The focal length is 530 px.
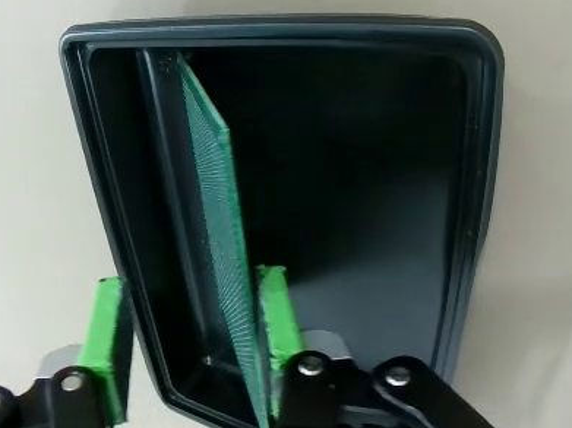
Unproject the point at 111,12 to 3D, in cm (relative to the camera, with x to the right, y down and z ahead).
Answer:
(-6.5, -7.6, 18.2)

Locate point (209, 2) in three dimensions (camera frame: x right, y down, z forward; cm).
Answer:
(-2.4, -7.0, 16.3)

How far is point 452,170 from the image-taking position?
15.4 cm

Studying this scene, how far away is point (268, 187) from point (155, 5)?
0.253ft

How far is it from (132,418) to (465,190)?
1.033 feet

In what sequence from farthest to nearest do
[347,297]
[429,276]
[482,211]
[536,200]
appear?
[347,297]
[429,276]
[536,200]
[482,211]

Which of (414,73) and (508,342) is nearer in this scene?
(414,73)

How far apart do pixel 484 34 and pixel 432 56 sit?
33 mm

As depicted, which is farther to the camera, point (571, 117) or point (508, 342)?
point (508, 342)

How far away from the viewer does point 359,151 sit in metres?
0.167

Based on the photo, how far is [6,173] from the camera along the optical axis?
10.68 inches

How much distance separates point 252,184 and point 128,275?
0.214 feet

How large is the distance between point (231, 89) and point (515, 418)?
173 mm

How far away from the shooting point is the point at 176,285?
0.230 meters

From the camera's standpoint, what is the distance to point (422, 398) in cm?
9.9

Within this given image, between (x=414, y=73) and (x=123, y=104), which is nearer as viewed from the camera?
(x=414, y=73)

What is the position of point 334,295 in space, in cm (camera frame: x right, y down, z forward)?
(1.9, 3.2, 20.4)

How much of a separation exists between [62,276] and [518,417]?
0.256 metres

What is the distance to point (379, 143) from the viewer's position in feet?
0.530

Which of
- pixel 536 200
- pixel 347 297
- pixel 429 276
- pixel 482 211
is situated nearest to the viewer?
pixel 482 211

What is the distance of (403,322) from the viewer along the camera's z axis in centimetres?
19.4

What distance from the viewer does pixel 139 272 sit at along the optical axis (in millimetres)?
210

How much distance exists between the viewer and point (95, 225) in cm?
25.3
